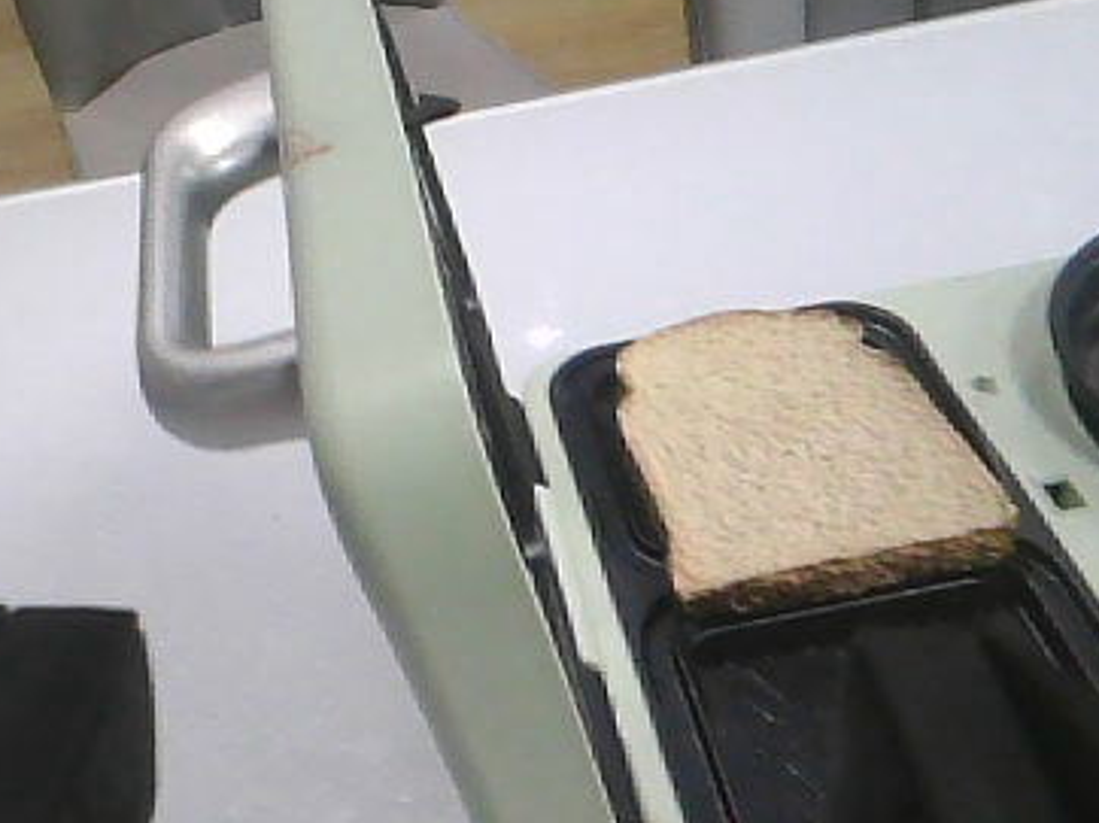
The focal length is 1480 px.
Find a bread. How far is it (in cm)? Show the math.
Location: (806, 475)
Edges: (647, 486), (943, 419)
Span in the image = sqrt((943 - 647)^2 + (486 - 419)^2) = 303 px
Actual span: about 10.0 cm
Distance = focal length * actual span / span in the image = 1480 * 10.0 / 303 = 48.8 cm
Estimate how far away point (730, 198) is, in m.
0.73
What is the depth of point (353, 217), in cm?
31.1
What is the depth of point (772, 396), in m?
0.51
